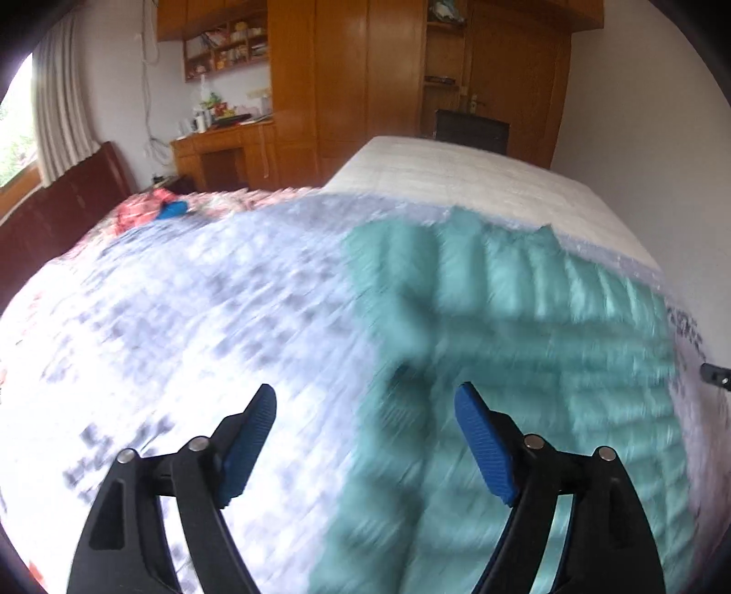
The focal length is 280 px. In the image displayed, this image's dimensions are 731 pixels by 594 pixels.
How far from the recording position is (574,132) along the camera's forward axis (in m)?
1.496

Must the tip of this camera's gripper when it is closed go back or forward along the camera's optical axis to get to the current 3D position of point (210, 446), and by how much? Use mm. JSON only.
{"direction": "back", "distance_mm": 64}

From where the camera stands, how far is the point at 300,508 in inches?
6.81

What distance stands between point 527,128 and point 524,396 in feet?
9.104

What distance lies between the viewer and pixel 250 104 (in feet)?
6.766

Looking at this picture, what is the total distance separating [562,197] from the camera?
0.671m

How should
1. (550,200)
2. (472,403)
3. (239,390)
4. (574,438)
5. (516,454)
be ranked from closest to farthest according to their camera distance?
(516,454)
(472,403)
(574,438)
(239,390)
(550,200)

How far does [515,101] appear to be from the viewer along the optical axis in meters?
1.706

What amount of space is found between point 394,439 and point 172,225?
44.9 cm

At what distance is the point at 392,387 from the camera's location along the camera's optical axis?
208mm

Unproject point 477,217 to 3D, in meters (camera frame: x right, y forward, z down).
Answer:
(0.166, 0.380, -0.140)

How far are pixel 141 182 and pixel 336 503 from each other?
107.72 inches

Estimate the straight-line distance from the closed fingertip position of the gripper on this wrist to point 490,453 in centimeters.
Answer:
6.9

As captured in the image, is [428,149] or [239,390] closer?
[239,390]

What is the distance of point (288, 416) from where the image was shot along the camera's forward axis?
229 millimetres

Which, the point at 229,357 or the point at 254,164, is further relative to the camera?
the point at 254,164

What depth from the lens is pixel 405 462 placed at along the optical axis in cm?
17.4

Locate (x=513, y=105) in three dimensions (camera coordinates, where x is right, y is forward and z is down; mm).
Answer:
(1312, 1742, -1840)

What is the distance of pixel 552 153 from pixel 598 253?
241.8 cm

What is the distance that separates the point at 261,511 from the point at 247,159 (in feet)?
8.184

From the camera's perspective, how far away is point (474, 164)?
763 millimetres

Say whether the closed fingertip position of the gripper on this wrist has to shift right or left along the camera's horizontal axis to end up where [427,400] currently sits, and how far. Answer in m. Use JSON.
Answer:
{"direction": "right", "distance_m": 0.047}

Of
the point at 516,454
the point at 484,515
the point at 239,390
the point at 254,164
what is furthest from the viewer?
the point at 254,164

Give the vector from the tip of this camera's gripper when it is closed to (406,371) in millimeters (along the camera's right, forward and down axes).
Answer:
(32, 85, 12)

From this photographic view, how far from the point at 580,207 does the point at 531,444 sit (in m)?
0.913

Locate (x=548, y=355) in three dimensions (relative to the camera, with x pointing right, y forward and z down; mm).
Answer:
(182, 235, 43)
